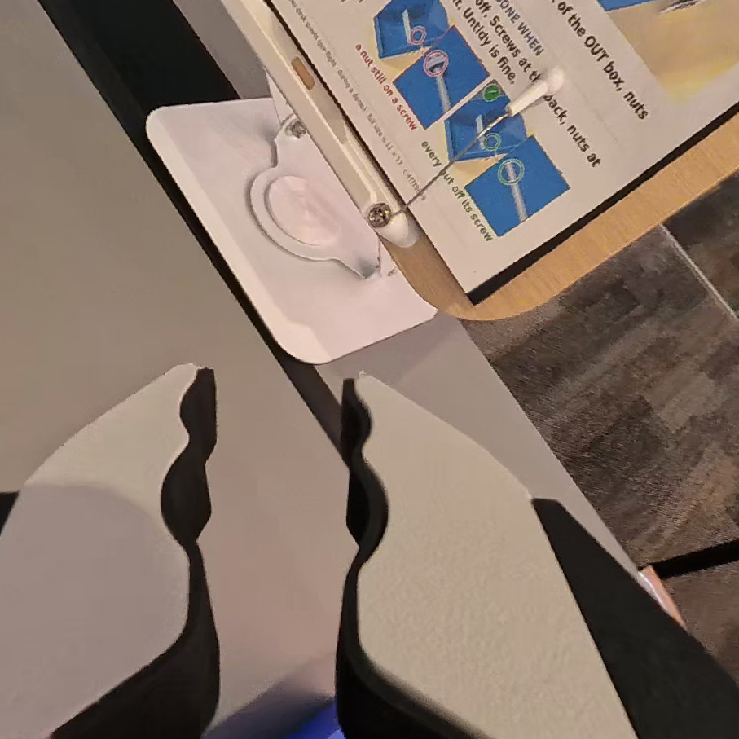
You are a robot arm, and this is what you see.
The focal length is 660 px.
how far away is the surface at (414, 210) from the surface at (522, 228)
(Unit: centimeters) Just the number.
5.1
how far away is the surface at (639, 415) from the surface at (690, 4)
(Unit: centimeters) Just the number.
181.3
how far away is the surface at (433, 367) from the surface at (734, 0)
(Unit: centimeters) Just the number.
28.1
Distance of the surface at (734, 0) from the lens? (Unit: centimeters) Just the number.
28.2
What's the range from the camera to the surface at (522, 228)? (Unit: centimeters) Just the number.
31.7
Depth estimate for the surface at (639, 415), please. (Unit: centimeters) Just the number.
197.0
